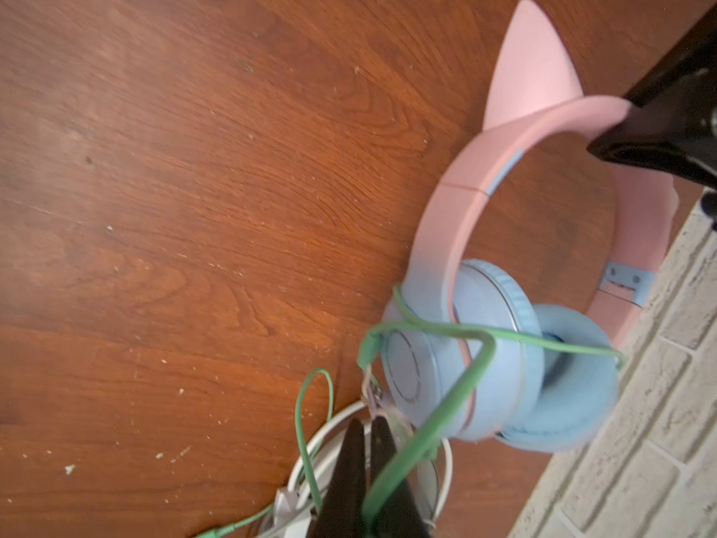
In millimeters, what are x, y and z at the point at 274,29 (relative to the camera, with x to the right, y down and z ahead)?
(-53, -144, 191)

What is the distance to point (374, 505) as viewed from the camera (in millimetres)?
63

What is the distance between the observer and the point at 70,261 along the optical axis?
19.3 centimetres

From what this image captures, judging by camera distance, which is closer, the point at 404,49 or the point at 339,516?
the point at 339,516

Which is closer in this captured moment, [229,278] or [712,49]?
[712,49]

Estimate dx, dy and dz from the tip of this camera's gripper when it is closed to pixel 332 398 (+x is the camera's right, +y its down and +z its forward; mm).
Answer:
(-26, 67, 197)

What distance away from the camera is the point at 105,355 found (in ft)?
0.707

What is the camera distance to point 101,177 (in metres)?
0.185

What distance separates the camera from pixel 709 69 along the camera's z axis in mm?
97

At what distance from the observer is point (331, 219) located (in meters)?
0.241

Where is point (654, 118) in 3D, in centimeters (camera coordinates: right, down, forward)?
(11.7, -5.5, 11.4)

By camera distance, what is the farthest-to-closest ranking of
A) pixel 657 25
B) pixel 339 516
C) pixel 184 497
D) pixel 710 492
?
pixel 710 492
pixel 657 25
pixel 184 497
pixel 339 516

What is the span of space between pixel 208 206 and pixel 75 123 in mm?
78

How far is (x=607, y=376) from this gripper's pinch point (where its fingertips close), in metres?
0.147

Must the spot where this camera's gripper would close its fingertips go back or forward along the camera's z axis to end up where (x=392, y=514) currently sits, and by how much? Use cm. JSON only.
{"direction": "back", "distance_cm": 3.3}

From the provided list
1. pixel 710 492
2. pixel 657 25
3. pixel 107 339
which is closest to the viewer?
pixel 107 339

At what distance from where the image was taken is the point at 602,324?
202mm

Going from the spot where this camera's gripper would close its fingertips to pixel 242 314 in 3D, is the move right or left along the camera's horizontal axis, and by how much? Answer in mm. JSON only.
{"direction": "left", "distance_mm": 92}

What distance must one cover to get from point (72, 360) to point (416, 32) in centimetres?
32.4

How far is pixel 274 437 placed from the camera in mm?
285

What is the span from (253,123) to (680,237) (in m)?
0.617

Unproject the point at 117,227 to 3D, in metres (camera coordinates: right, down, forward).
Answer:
(-0.153, -0.025, 0.195)

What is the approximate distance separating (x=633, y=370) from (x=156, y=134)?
2.138 ft

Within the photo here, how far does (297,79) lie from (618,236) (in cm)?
23.7

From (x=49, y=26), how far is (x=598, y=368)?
0.335 m

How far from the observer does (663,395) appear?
1.389 ft

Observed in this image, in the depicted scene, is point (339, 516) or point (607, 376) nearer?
point (339, 516)
